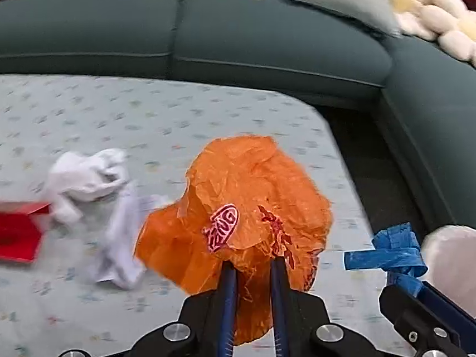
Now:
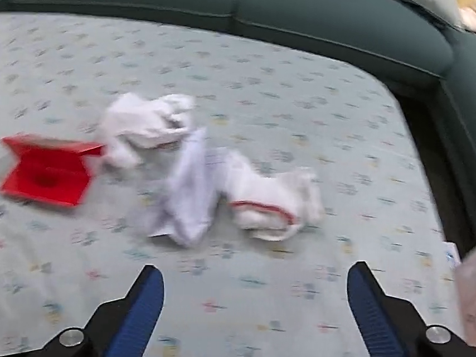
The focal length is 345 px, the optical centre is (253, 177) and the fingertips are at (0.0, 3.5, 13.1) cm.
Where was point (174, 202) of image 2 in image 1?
[114, 251]
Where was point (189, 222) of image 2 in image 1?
[128, 268]
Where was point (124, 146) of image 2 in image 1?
[67, 203]
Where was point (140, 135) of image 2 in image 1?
[80, 191]
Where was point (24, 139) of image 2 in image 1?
out of view
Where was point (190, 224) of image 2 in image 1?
[129, 269]
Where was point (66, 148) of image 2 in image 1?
[17, 211]
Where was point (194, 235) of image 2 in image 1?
[134, 278]
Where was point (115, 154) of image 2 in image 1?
[60, 211]
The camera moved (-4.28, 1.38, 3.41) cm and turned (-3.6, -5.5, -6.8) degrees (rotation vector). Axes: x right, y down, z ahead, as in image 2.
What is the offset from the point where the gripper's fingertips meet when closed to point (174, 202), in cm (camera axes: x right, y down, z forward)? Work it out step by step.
Match in image 1: (114, 251)
Lens distortion: too large to triangulate
Depth ≈ 27.9 cm
Right of the camera = (x - centre x) × depth / focal length = (174 - 253) × 27.9 / 345 = -6.4 cm
Down from the camera = (y - centre y) × depth / focal length = (202 - 177) × 27.9 / 345 = 2.0 cm
From the fingertips = (right, down, depth) - fingertips = (-6.4, 2.0, 27.9) - (0.0, 3.5, 13.1) = (-6.4, -1.5, 14.8) cm
Between the fingers? no
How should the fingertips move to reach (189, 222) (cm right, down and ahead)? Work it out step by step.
Match in image 1: (128, 268)
Lens distortion: too large to triangulate
Depth ≈ 28.0 cm
Right of the camera = (x - centre x) × depth / focal length = (189 - 253) × 28.0 / 345 = -5.2 cm
Down from the camera = (y - centre y) × depth / focal length = (222 - 177) × 28.0 / 345 = 3.7 cm
From the fingertips = (right, down, depth) - fingertips = (-5.2, 3.7, 28.0) - (0.0, 3.5, 13.1) = (-5.2, 0.2, 14.9) cm
Between the fingers? no
